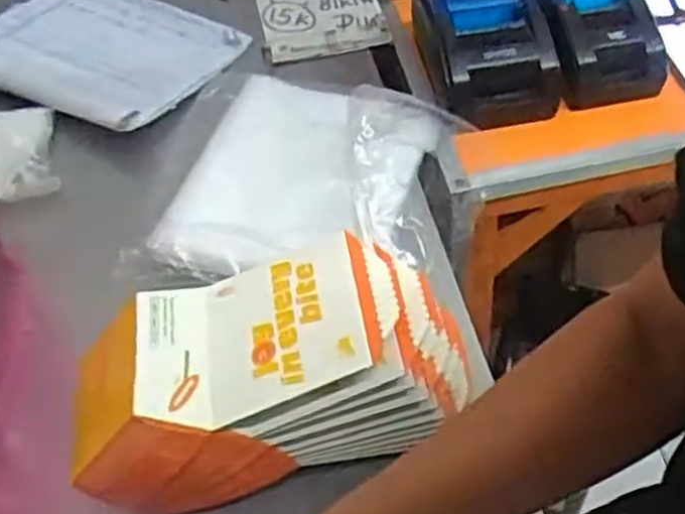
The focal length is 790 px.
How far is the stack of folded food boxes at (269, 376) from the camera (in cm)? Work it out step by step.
Opposite edges: (73, 434), (458, 325)
True size ~ 27.7 cm
Apparent size = sqrt((458 - 73)**2 + (434 - 325)**2) = 400 px
Distance = focal length * true size / apparent size = 790 * 27.7 / 400 = 54.7 cm
